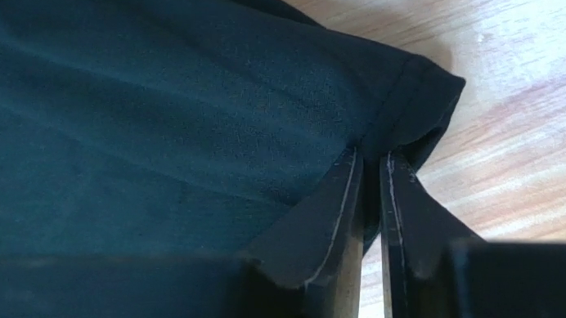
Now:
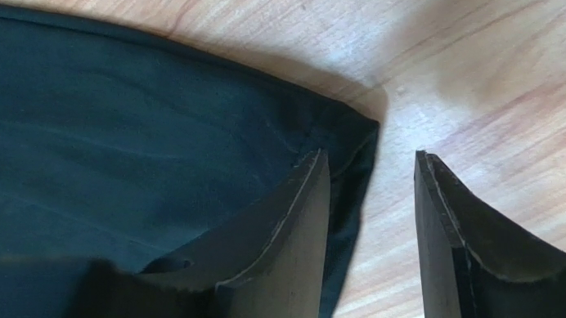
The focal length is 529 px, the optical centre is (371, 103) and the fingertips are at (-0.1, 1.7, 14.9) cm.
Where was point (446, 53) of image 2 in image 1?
[544, 3]
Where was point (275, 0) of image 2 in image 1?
out of view
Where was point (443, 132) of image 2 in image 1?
[515, 87]
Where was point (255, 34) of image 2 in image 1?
out of view
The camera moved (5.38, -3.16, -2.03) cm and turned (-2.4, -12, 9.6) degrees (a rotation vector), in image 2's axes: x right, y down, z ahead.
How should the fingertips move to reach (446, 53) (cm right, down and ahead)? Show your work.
Same point in image 1: (544, 3)
Lens distortion: small
Corrected for the turn = (544, 3) rotated by (2.4, 12, -9.6) degrees = (656, -71)
Disparity in x = 656 - 446 = 210 px
Pixels from centre = 656 - 371 = 285 px
Depth = (focal length × move right - pixels from centre × move ahead) / disparity = (529 × 5.38 - 285 × (-2.03)) / 210 = (2846.02 - (-578.55)) / 210 = 3424.57 / 210 = 16.3 cm
Right of the camera = (x - centre x) × depth / focal length = (446 - 371) × 16.3 / 529 = 2.3 cm
Down from the camera = (y - centre y) × depth / focal length = (53 - 103) × 16.3 / 529 = -1.5 cm
From the fingertips = (right, down, depth) - fingertips = (2.3, -1.5, 16.3) - (-0.1, 1.7, 14.9) = (2.4, -3.2, 1.4) cm
Between the fingers? no
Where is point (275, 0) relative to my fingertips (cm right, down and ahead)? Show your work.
Same point in image 1: out of view, so can't triangulate
Depth by eye ≈ 16.9 cm
Right of the camera = (x - centre x) × depth / focal length = (275 - 371) × 16.9 / 529 = -3.1 cm
Down from the camera = (y - centre y) × depth / focal length = (0 - 103) × 16.9 / 529 = -3.3 cm
From the fingertips = (right, down, depth) - fingertips = (-3.1, -3.3, 16.9) - (-0.1, 1.7, 14.9) = (-3.0, -5.0, 2.0) cm
Between the fingers? no
